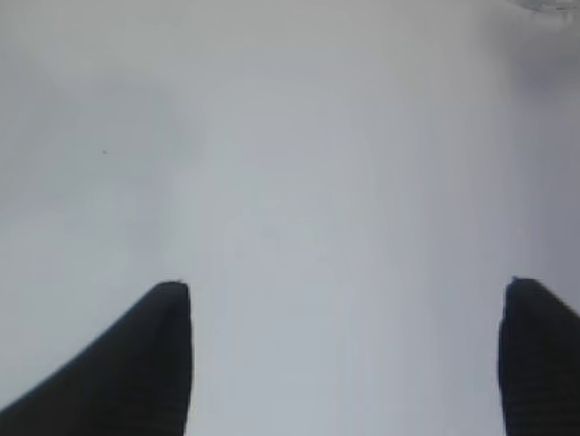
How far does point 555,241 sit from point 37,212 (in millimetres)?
280

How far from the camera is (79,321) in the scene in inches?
15.33

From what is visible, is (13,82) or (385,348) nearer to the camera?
(385,348)

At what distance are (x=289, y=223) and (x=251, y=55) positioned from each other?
0.314 feet

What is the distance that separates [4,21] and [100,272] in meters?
0.156

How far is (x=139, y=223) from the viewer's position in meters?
0.386

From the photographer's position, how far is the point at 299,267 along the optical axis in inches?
14.59

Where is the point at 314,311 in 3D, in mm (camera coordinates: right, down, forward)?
(13, 49, 369)

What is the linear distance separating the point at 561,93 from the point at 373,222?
0.393 ft

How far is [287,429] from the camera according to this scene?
1.211ft

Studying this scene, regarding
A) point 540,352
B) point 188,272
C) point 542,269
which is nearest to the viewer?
point 540,352

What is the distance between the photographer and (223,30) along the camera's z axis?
38.1 centimetres

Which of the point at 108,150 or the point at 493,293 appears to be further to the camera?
the point at 108,150

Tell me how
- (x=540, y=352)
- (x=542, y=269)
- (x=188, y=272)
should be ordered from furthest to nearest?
(x=188, y=272)
(x=542, y=269)
(x=540, y=352)

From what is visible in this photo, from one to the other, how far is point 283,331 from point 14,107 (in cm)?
19.8

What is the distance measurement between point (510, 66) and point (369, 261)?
128mm

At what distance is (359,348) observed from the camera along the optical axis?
0.364 metres

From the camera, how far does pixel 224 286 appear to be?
377 millimetres

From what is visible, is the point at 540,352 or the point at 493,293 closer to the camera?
the point at 540,352

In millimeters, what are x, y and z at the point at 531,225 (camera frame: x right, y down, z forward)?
(125, 4, 352)

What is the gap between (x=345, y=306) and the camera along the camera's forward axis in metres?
0.366

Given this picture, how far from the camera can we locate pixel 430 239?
360 millimetres

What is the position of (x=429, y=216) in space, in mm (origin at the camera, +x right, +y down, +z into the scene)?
(73, -1, 360)
